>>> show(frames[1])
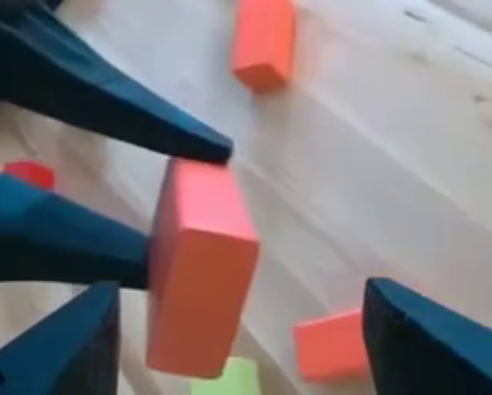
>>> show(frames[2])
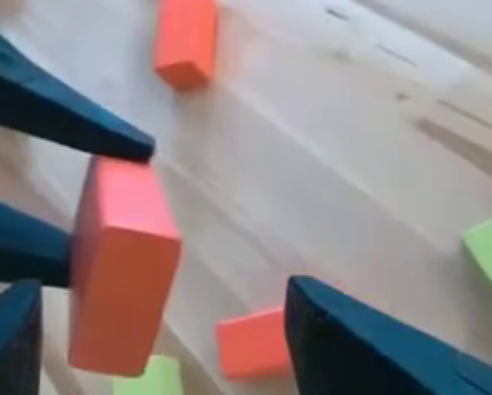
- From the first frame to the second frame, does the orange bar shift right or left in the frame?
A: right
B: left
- B
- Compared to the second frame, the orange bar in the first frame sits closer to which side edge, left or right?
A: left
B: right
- B
